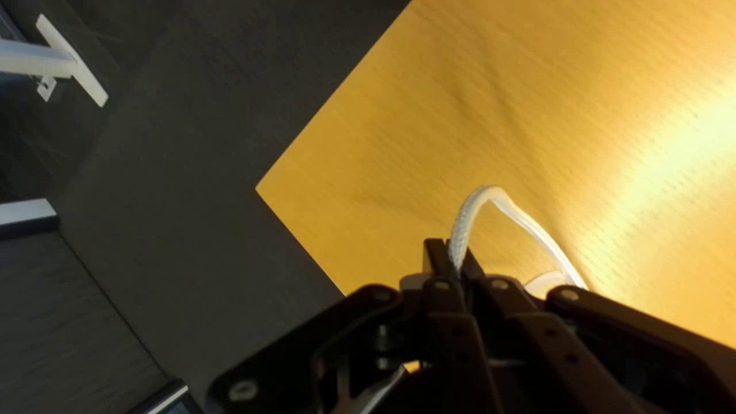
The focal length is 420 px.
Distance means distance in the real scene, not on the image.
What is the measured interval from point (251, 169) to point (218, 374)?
2.857 ft

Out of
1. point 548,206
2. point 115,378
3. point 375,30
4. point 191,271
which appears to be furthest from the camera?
point 115,378

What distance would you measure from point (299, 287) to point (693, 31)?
1327mm

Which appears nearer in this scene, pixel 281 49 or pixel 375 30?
pixel 375 30

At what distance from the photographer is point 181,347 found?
5.666 feet

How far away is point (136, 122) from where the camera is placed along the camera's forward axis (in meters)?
1.553

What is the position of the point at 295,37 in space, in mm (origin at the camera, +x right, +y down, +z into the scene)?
(-218, -508, 1246)

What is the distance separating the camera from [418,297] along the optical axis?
0.130 m

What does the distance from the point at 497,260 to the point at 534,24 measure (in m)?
0.163

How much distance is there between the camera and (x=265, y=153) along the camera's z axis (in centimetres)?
136.9

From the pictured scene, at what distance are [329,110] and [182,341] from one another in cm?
167.9

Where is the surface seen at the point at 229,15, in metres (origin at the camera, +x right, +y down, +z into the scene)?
(-0.436, -0.605, 1.316)

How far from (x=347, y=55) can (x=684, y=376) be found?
1207 millimetres

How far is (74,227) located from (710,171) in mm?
2150

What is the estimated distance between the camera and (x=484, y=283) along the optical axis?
12.9 cm

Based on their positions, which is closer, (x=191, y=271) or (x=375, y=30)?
(x=375, y=30)

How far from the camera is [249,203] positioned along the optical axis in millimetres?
1437

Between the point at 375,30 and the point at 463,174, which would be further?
the point at 375,30

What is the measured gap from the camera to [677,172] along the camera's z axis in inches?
10.31

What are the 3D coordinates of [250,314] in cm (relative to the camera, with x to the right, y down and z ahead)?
(-44.0, 38.7, 155.8)

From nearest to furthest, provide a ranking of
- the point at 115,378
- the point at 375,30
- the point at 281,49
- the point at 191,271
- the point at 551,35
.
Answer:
the point at 551,35
the point at 375,30
the point at 281,49
the point at 191,271
the point at 115,378

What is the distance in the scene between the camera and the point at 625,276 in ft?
0.929

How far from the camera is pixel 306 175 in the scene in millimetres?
357
